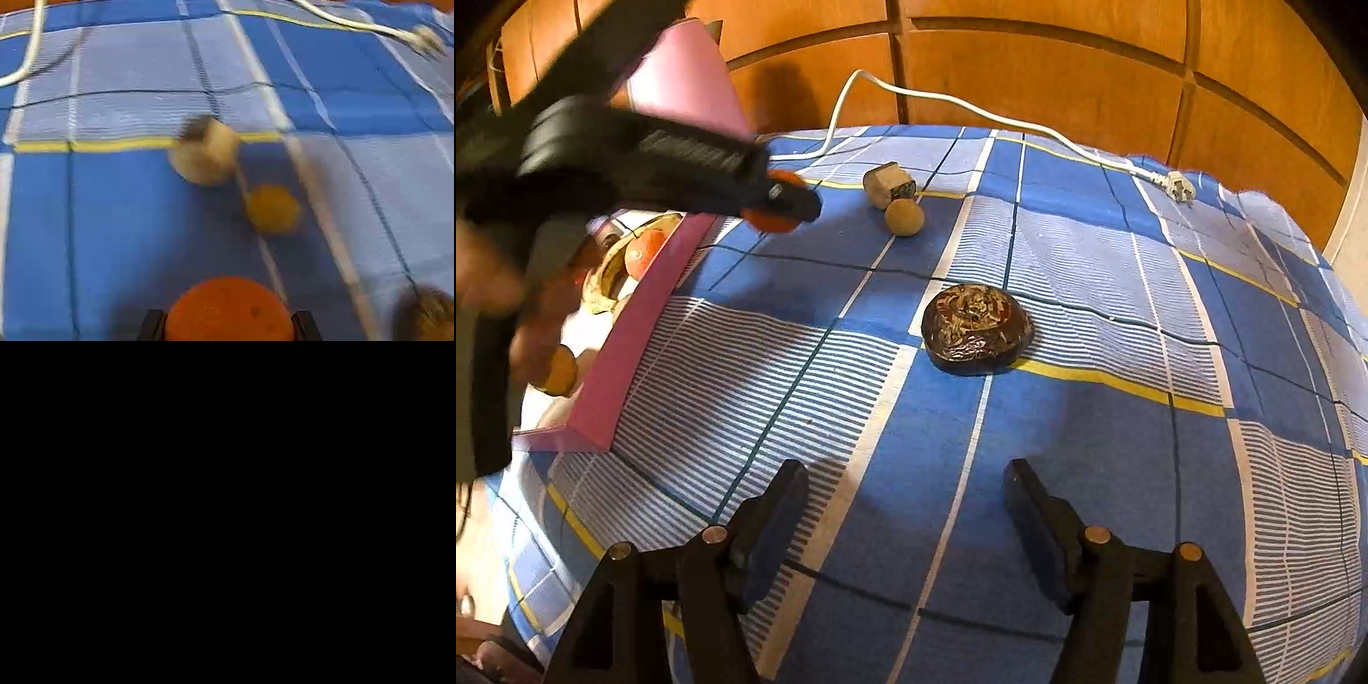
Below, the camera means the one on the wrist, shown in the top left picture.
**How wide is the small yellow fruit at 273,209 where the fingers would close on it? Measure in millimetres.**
29 millimetres

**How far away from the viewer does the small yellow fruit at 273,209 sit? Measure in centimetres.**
18.6 centimetres

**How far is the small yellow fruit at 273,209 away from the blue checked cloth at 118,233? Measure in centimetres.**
7.6 centimetres

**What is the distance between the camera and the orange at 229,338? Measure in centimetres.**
9.5 centimetres

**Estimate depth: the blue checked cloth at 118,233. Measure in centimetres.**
18.3 centimetres

